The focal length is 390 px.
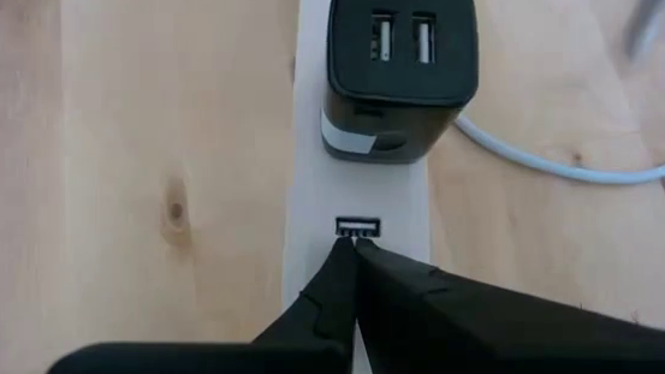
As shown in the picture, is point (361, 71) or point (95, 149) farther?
point (95, 149)

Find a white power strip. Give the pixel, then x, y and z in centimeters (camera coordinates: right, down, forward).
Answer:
(355, 232), at (0.6, 1.3, 11.3)

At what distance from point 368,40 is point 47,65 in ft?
0.530

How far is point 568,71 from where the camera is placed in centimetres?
18.4

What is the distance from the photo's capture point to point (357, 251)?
9.9 centimetres

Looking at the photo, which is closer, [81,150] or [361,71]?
[361,71]

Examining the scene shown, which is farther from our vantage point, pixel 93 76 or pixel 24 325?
pixel 93 76

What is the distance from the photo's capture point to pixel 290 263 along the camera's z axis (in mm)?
112

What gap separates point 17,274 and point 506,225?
7.86 inches

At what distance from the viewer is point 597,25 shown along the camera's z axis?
0.191 metres

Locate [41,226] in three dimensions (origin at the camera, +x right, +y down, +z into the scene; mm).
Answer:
(-120, 16, 153)

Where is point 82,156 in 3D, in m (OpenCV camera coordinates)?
(-0.108, -0.013, 0.161)

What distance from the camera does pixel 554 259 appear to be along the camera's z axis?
0.161m

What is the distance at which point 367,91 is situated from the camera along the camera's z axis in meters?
0.083

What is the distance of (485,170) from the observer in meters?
0.168

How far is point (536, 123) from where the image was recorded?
0.176 m

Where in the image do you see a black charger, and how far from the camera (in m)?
(399, 59), 0.085 m

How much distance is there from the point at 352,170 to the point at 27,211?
0.139 metres

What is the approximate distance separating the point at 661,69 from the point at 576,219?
88 millimetres
